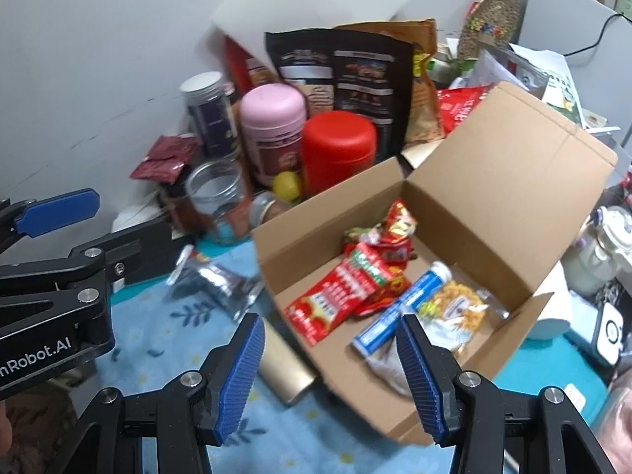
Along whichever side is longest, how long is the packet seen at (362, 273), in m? Approximately 0.133 metres.
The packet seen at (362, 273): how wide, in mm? 53 millimetres
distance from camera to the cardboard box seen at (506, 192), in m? Approximately 0.332 metres.
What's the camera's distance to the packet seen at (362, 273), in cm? Somewhere near 34.8 centimetres.
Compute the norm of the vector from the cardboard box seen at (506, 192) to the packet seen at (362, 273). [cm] Around 21.2 centimetres.
